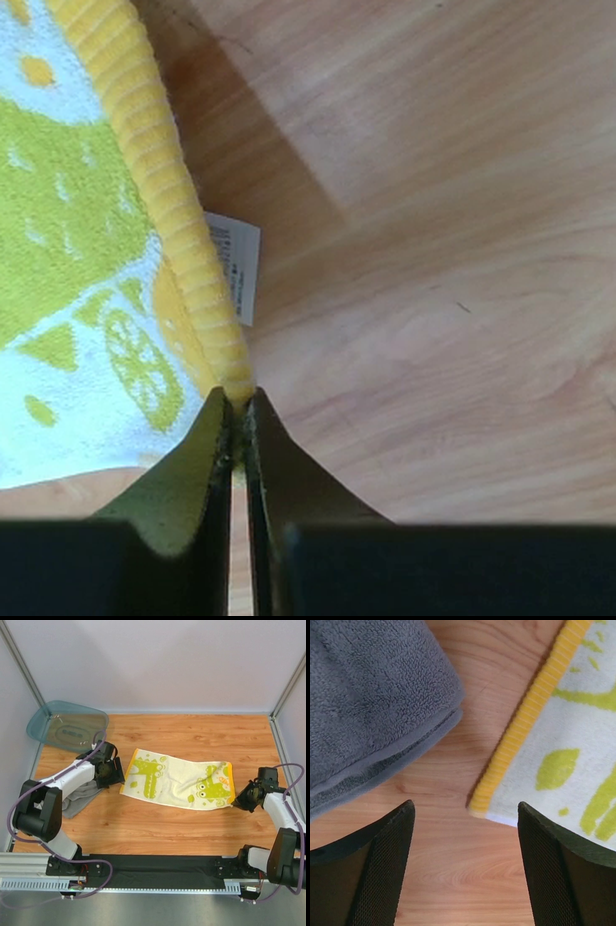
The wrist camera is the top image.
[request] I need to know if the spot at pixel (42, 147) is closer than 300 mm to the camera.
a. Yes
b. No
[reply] a. Yes
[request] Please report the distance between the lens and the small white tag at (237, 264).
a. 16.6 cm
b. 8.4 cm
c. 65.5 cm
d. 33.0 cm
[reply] a. 16.6 cm
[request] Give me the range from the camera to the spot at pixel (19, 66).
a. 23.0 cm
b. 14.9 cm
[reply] b. 14.9 cm
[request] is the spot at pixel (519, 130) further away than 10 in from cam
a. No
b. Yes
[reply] a. No
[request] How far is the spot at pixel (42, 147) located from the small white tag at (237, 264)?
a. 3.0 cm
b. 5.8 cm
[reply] b. 5.8 cm
